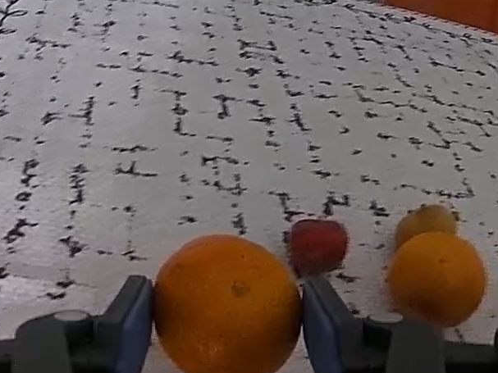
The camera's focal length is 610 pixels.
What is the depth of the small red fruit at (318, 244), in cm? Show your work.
Physical span ~ 2.4 cm
Endpoints: (288, 250), (347, 240)
Span in pixels = sqrt((347 - 288)**2 + (250 - 240)**2) = 60 px
Depth = focal length * physical span / span in pixels = 610 * 2.4 / 60 = 24.4 cm
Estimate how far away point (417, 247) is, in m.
0.222
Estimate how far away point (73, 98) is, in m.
0.301
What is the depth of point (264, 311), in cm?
13.5
